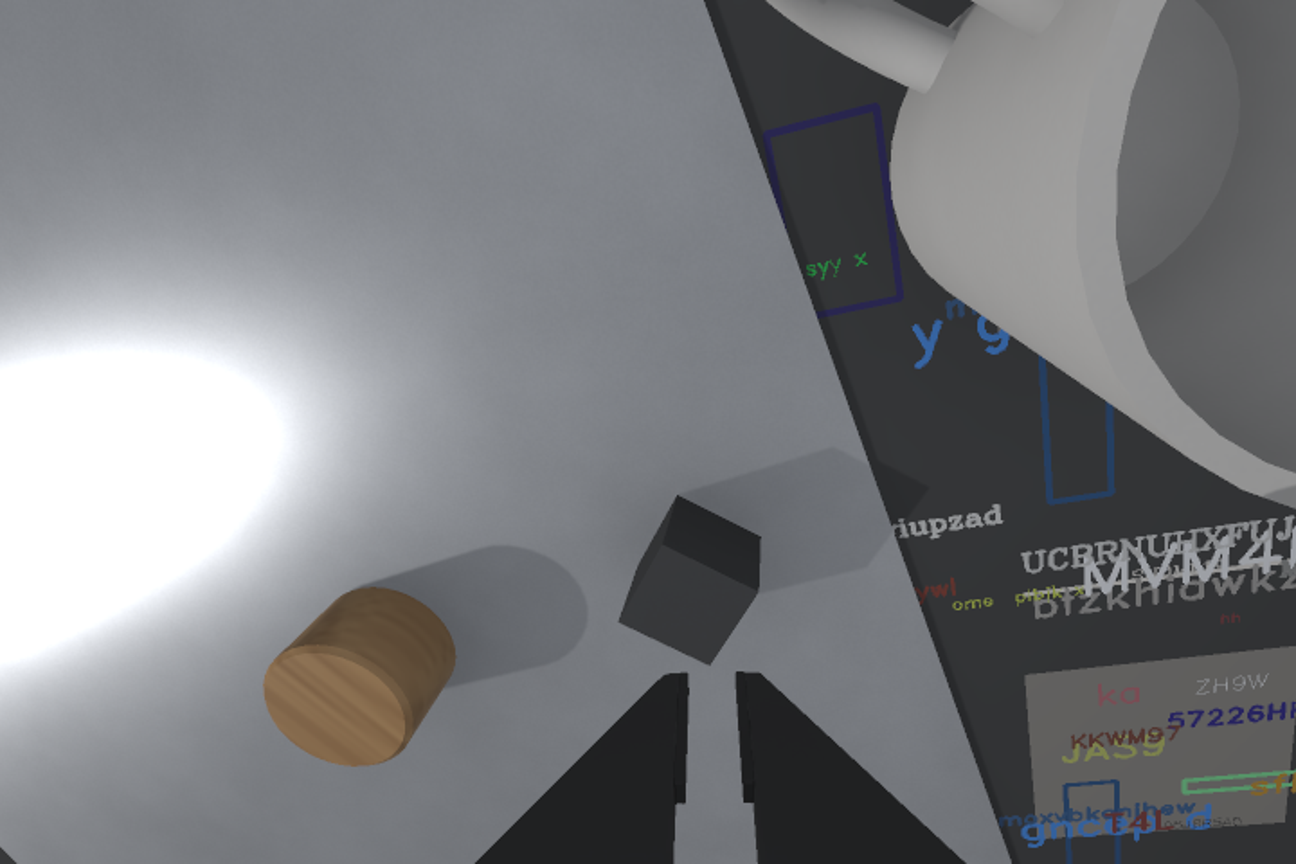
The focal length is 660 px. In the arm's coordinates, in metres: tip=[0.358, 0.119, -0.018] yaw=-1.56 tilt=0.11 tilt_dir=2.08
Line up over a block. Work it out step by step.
Block: pixel (693, 582)
Going straight down, the gripper lands at: (733, 509)
Error right in the picture ≈ -0.007 m
Error up in the picture ≈ -0.006 m
Picture right, in the arm's axes = (cos(yaw), sin(yaw)) = (cos(-1.56), sin(-1.56)) = (0.011, -1.000)
Picture up, in the arm's axes = (-sin(yaw), cos(yaw)) = (1.000, 0.011)
Move = error right · picture right + error up · picture up = -0.007 · (0.011, -1.000) + (-0.006) · (1.000, 0.011) = (-0.006, 0.007) m
Target = tip + move = (0.358, 0.119) + (-0.006, 0.007) = (0.352, 0.126) m
Distance to move = √((-0.006)² + 0.007²) = 0.009 m
Lined up before the move (within 0.02 m)? 0.009 < 0.02, so yes
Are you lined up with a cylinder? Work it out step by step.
Cylinder: pixel (360, 677)
Going straight down, the gripper lands at: (733, 509)
Error right in the picture ≈ -0.090 m
Error up in the picture ≈ -0.035 m
Picture right, in the arm's axes = (cos(yaw), sin(yaw)) = (cos(-1.56), sin(-1.56)) = (0.011, -1.000)
Picture up, in the arm's axes = (-sin(yaw), cos(yaw)) = (1.000, 0.011)
Move = error right · picture right + error up · picture up = -0.090 · (0.011, -1.000) + (-0.035) · (1.000, 0.011) = (-0.036, 0.090) m
Target = tip + move = (0.358, 0.119) + (-0.036, 0.090) = (0.322, 0.209) m
Distance to move = √((-0.036)² + 0.090²) = 0.097 m
Lined up (within 0.02 m)? 0.097 ≥ 0.02, so no
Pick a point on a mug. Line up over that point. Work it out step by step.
Mug: pixel (1223, 220)
Going straight down, the gripper lands at: (733, 509)
Error right in the picture ≈ 0.093 m
Error up in the picture ≈ 0.069 m
Picture right, in the arm's axes = (cos(yaw), sin(yaw)) = (cos(-1.56), sin(-1.56)) = (0.011, -1.000)
Picture up, in the arm's axes = (-sin(yaw), cos(yaw)) = (1.000, 0.011)
Move = error right · picture right + error up · picture up = 0.093 · (0.011, -1.000) + 0.069 · (1.000, 0.011) = (0.070, -0.092) m
Target = tip + move = (0.358, 0.119) + (0.070, -0.092) = (0.428, 0.027) m
Distance to move = √(0.070² + (-0.092)²) = 0.116 m
Lined up before the move (within 0.02 m)? 0.116 ≥ 0.02, so no
